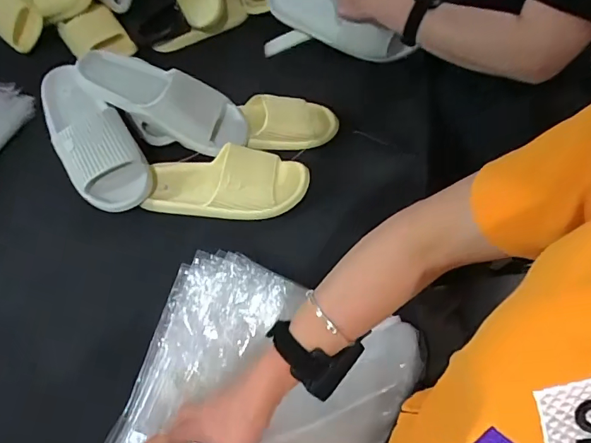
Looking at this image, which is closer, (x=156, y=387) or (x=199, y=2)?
(x=156, y=387)

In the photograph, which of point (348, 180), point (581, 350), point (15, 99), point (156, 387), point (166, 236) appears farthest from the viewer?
point (15, 99)

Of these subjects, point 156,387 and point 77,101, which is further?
point 77,101

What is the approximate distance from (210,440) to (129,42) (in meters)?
0.824

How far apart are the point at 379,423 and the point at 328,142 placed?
0.451 metres

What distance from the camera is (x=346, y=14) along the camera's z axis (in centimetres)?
71.4

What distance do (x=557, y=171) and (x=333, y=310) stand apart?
0.651ft

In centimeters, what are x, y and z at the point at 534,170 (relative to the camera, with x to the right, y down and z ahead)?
(13.8, -2.9, 27.0)

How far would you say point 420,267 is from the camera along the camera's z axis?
1.183ft

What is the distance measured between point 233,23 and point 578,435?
1.059 m

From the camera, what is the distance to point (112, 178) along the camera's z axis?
670 millimetres

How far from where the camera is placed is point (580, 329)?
0.589ft

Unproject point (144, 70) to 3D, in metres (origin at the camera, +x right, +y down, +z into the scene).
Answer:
(-0.255, -0.253, 0.750)

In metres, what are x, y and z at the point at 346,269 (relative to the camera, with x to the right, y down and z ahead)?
(0.043, 0.041, 0.384)

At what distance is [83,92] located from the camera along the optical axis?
0.724 m

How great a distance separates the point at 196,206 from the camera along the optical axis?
67.7 centimetres

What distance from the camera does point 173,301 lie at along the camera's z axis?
0.523m

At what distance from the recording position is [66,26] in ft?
3.111

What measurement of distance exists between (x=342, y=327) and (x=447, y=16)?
483 mm

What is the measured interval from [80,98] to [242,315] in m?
0.465

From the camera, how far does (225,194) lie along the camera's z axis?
2.216 ft

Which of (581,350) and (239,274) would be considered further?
(239,274)

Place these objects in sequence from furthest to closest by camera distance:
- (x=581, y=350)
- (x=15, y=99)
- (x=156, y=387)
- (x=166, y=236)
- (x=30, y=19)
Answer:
(x=30, y=19)
(x=15, y=99)
(x=166, y=236)
(x=156, y=387)
(x=581, y=350)
